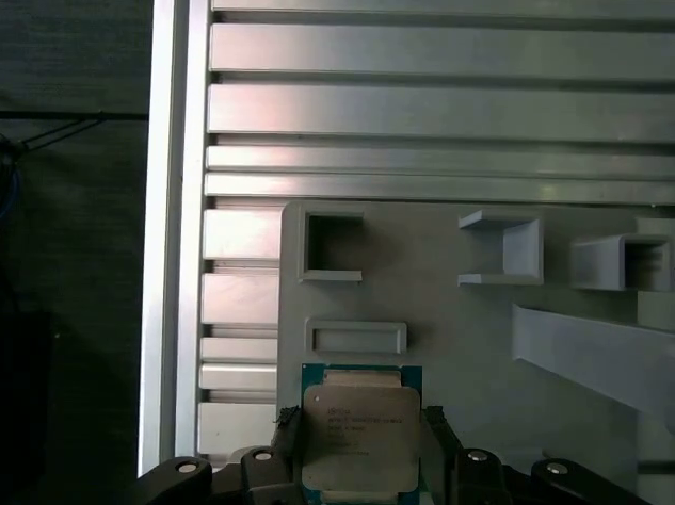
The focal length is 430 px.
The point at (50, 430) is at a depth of 106.8 centimeters.
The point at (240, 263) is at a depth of 26.5 centimeters.
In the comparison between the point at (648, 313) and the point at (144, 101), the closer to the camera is the point at (648, 313).
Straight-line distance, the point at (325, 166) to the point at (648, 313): 22.1 centimeters.
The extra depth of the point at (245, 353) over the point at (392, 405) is 10.7 centimeters.
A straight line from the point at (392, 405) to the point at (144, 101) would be 120.5 centimeters long.
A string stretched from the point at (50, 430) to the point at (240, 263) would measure 114.5 centimeters.
